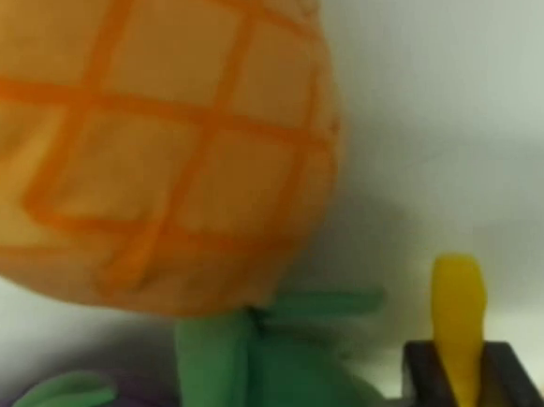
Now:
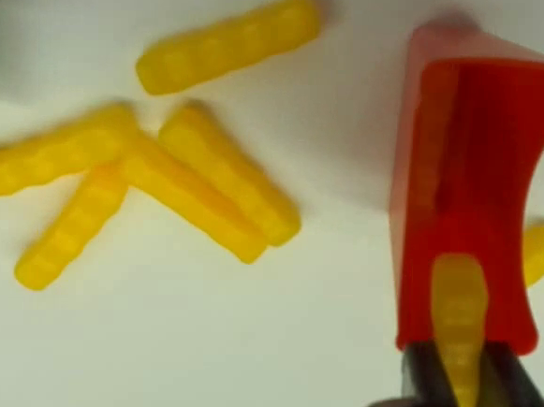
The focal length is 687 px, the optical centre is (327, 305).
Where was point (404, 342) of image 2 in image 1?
moved
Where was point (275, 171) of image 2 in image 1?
out of view
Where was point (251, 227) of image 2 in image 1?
out of view
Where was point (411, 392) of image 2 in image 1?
on the gripper
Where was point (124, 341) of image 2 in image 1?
out of view
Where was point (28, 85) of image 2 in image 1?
out of view
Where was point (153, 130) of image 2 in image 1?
out of view
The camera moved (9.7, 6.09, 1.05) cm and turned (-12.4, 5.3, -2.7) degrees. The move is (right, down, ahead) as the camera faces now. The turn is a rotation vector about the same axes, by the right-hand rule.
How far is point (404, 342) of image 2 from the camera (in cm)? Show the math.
In image 1: it moved, so can't triangulate
Depth by eye ~ 17.6 cm
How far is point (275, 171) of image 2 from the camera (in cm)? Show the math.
In image 1: out of view, so can't triangulate
Depth by eye ~ 22.1 cm
